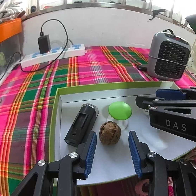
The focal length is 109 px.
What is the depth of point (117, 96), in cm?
20.8
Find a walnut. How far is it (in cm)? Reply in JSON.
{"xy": [110, 132], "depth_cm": 13.0}
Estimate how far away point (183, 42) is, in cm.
19.6
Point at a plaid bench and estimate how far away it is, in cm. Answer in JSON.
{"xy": [23, 109], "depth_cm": 16.7}
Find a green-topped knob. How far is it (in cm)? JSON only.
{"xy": [120, 110], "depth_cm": 14.9}
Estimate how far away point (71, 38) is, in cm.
41.9
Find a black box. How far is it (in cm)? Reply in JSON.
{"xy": [81, 123], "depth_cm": 13.8}
